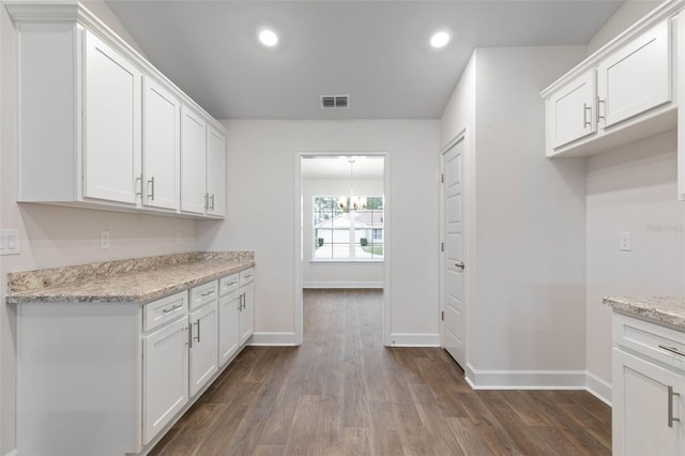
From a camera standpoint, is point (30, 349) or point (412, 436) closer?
point (30, 349)

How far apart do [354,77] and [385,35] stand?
1.69 ft

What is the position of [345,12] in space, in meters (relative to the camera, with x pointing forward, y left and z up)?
(2.55, -0.02, 1.66)

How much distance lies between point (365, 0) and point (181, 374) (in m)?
2.93

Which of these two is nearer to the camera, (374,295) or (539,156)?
(539,156)

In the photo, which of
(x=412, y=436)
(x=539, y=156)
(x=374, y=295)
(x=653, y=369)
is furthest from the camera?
(x=374, y=295)

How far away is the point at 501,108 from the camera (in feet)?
8.95

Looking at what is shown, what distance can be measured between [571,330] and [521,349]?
424mm

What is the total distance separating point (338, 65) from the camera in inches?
119

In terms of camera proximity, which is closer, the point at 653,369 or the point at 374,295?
the point at 653,369

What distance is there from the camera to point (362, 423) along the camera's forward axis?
7.26ft

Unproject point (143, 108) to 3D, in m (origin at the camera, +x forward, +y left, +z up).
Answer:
(2.23, 1.34, 0.80)

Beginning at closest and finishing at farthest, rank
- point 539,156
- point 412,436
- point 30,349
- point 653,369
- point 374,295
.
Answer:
point 653,369
point 30,349
point 412,436
point 539,156
point 374,295

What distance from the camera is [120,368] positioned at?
1715 millimetres

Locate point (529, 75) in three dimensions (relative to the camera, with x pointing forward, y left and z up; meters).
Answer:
(2.73, -1.54, 1.26)

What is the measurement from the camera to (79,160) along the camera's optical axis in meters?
1.73

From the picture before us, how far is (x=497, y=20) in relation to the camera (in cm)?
254

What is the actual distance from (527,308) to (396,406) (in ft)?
4.31

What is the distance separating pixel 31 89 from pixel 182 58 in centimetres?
144

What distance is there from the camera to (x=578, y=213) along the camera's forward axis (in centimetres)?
267

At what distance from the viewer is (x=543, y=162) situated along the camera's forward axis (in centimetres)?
269

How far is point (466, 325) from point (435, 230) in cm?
116

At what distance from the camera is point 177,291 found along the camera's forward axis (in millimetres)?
2084
